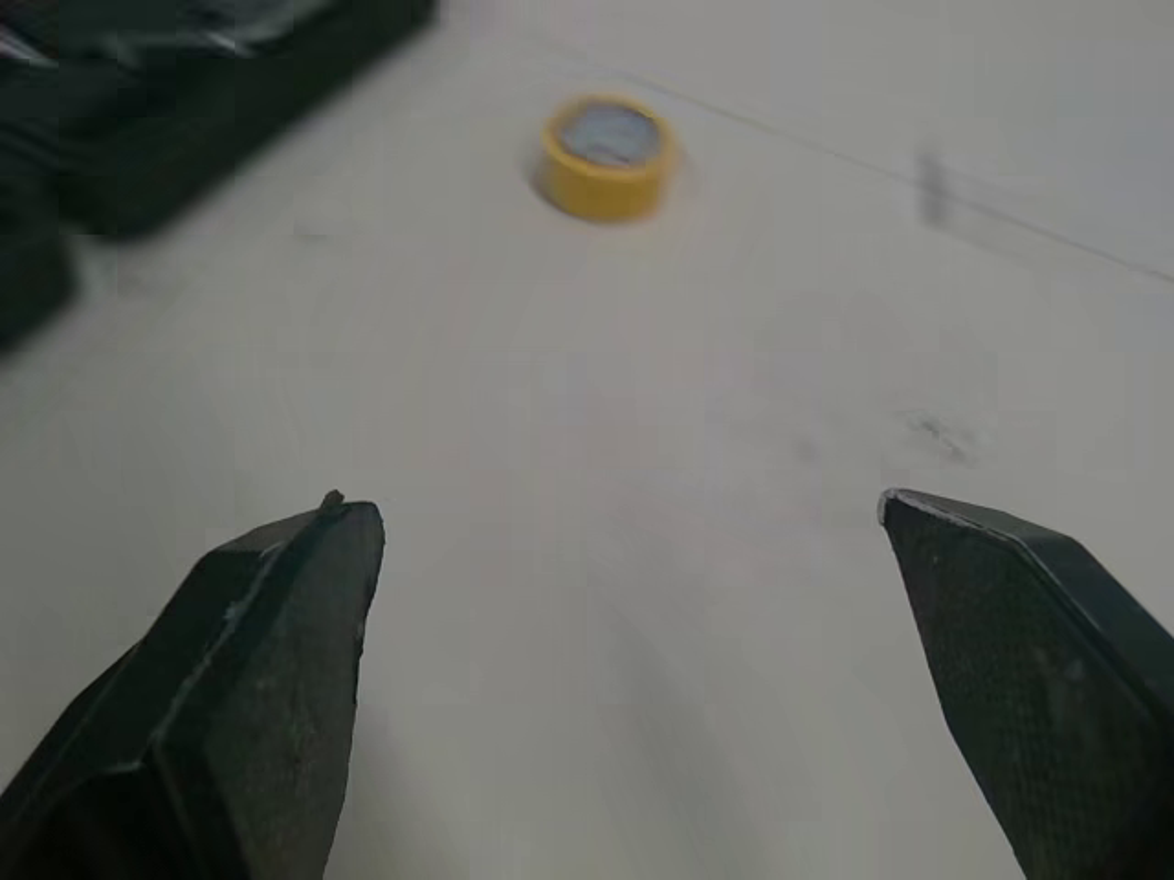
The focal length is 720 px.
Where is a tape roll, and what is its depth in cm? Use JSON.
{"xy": [609, 147], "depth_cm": 23.9}
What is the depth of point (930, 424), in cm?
20.0
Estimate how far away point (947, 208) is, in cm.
25.5
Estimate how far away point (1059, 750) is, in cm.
6.4
